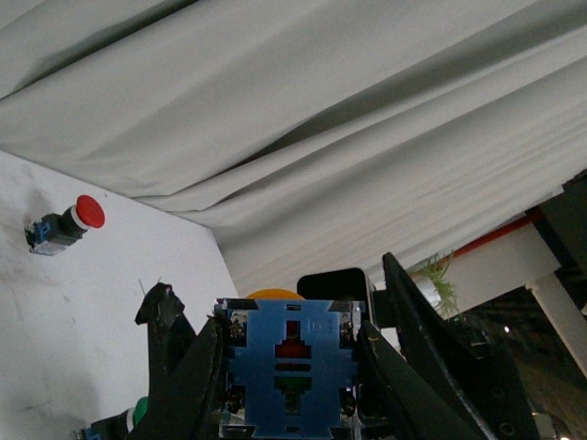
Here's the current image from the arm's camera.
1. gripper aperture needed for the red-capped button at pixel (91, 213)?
The width across the red-capped button at pixel (91, 213) works out to 2.9 centimeters.
